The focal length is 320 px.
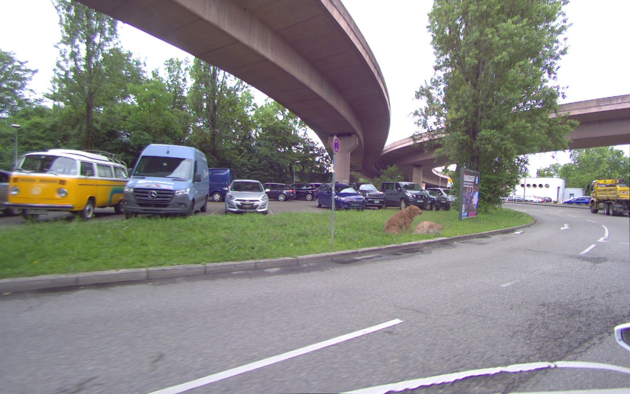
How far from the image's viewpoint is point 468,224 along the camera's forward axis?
50.0ft

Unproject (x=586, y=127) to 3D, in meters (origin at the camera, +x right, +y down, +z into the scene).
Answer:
(35.70, -9.20, 42.86)

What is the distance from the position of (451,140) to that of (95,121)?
29489mm

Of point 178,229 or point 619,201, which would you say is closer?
point 178,229

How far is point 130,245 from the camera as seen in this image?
6.84 m

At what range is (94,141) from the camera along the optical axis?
28.3m

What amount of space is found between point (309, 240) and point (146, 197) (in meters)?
5.05

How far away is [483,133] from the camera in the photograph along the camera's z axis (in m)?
21.0

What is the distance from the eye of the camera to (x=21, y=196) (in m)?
8.41

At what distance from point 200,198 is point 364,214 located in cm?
702

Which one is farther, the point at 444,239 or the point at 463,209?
the point at 463,209

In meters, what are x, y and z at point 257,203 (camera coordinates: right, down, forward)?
(-2.43, 0.17, 12.99)

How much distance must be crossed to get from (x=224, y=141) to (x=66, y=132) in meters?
13.5

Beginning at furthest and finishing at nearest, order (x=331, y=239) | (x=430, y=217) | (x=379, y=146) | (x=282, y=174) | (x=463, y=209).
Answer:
(x=379, y=146) > (x=282, y=174) > (x=463, y=209) > (x=430, y=217) > (x=331, y=239)

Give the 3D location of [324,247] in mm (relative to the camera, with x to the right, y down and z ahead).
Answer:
(185, 1203, 8517)

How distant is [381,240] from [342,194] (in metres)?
7.55

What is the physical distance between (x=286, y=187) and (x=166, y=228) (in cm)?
1854

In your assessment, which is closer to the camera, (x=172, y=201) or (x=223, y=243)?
(x=223, y=243)

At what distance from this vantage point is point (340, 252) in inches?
330

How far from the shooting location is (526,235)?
13497 mm

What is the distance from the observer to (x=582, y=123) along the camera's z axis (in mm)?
43115

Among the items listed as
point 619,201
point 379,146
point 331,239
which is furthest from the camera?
point 379,146

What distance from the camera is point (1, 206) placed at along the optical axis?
988cm
